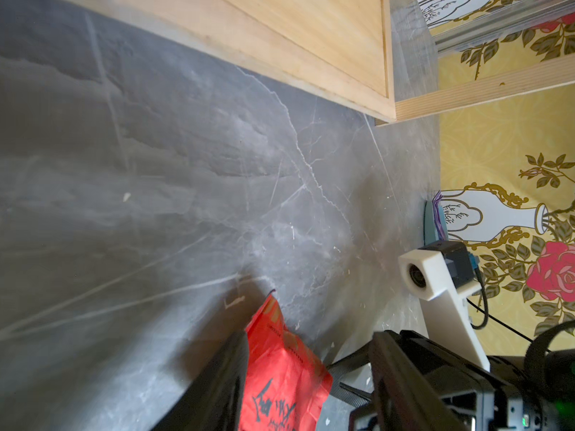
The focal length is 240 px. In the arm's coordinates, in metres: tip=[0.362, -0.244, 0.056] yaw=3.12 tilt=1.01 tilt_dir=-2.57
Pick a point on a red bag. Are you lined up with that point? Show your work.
Red bag: at (287, 387)
Where the gripper would land if lowered vertically: (228, 313)
Gap right in the picture ≈ 0.031 m
Gap up in the picture ≈ -0.046 m
Picture right, in the arm's axes = (cos(yaw), sin(yaw)) = (cos(3.12), sin(3.12)) = (-1.000, 0.022)
Picture up, in the arm's axes = (-sin(yaw), cos(yaw)) = (-0.022, -1.000)
Move = gap right × picture right + gap up × picture up = 0.031 × (-1.000, 0.022) + (-0.046) × (-0.022, -1.000) = (-0.030, 0.047) m
New position = tip + move = (0.362, -0.244) + (-0.030, 0.047) = (0.332, -0.197) m
Length of the move = √((-0.030)² + 0.047²) = 0.056 m
Lined up (within 0.02 m)? 0.056 ≥ 0.02, so no
